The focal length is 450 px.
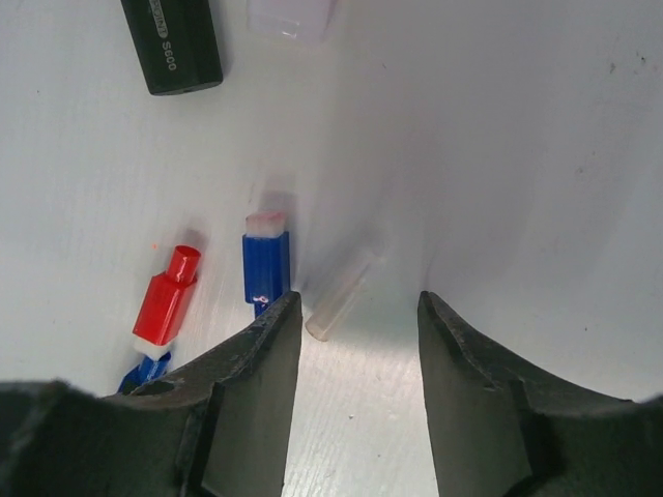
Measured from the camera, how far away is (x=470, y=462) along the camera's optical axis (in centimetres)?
7.7

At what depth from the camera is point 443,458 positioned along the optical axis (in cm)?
10.2

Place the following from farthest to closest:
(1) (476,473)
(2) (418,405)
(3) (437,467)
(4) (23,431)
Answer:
(2) (418,405), (3) (437,467), (1) (476,473), (4) (23,431)

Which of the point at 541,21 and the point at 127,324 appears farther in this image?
the point at 127,324

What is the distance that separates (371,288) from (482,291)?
37 millimetres

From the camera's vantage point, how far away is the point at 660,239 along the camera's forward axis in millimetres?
129

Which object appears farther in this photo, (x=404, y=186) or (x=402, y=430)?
(x=402, y=430)

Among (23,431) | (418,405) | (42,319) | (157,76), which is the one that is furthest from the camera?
(42,319)

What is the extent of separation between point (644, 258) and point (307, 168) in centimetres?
11.0

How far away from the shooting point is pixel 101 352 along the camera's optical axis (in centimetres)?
17.9

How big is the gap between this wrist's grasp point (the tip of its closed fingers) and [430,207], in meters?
0.038

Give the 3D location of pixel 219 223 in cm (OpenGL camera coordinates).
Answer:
(-3.8, 0.9, -15.7)

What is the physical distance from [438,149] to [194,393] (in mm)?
101

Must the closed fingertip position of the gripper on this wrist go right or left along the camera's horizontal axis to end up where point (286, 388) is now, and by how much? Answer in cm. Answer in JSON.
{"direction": "left", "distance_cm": 2.1}

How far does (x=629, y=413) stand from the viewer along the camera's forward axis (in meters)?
0.037

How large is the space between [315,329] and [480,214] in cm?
6.9

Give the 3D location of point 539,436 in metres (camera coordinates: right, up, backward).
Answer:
(0.023, -0.021, -0.048)

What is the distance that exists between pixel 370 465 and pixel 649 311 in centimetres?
11.2

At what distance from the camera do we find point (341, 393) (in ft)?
0.537

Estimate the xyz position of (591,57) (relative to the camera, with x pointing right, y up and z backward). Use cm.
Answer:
(7.4, 5.5, -12.2)

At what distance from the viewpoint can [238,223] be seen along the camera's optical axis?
156 mm

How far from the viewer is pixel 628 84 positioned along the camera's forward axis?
0.121 metres

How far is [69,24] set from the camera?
150 millimetres

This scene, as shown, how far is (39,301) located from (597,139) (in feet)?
0.671

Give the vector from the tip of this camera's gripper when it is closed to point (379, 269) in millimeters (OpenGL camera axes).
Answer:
(6, 10, 0)

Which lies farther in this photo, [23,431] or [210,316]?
[210,316]

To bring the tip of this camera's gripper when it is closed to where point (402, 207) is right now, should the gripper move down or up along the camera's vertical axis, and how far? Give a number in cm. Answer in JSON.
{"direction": "up", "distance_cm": 3.0}
